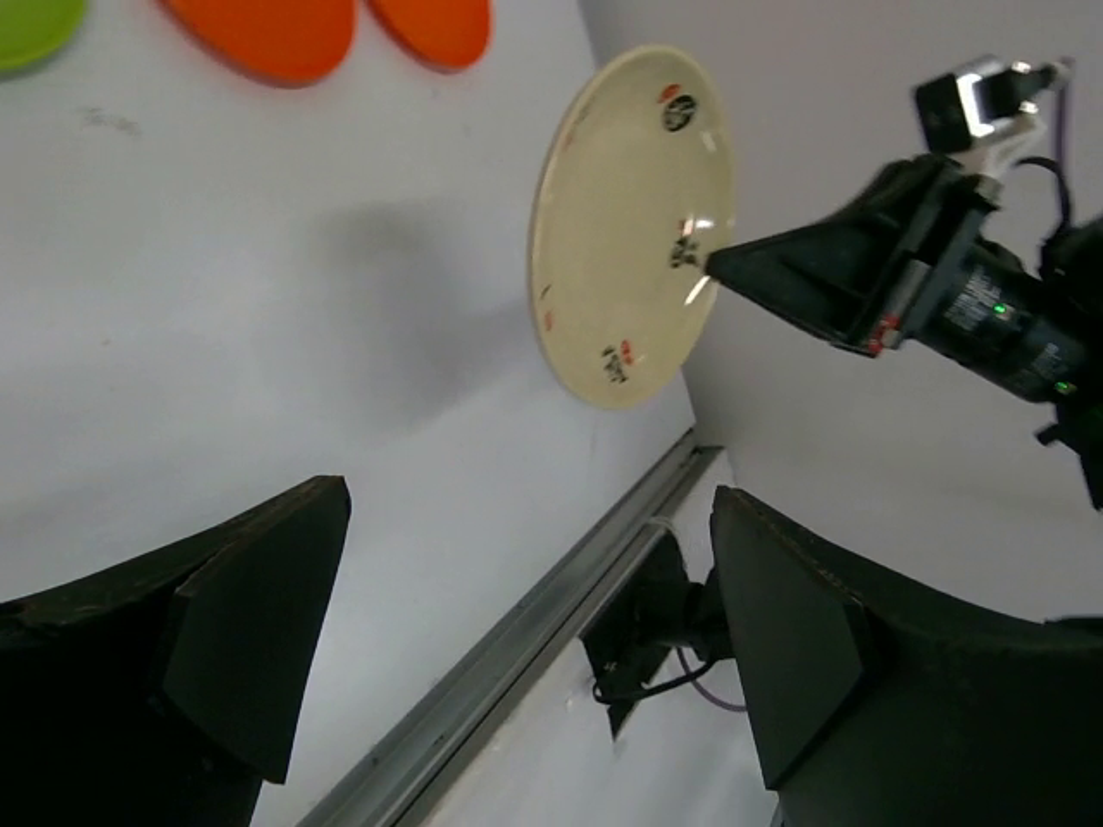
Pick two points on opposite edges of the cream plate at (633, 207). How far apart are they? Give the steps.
Physical span: about 14.9 cm
Opposite edges: (585, 399), (678, 51)
Span in the image = sqrt((678 - 585)^2 + (399 - 51)^2) = 360 px
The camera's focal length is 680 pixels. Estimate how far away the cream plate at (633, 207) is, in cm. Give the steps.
Depth = focal length * physical span / span in the image = 680 * 14.9 / 360 = 28.1 cm
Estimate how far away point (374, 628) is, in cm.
43.3
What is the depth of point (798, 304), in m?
0.348
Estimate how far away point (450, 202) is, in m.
0.537
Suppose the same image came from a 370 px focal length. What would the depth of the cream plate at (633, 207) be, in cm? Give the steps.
Depth = focal length * physical span / span in the image = 370 * 14.9 / 360 = 15.3 cm
